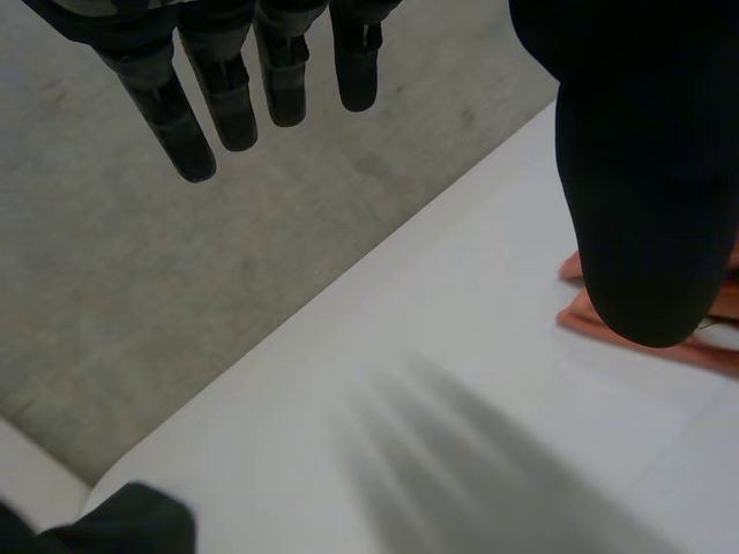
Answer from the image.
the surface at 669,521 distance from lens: 16.5 centimeters
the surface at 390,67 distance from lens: 68.0 centimeters
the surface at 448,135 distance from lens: 72.5 centimeters
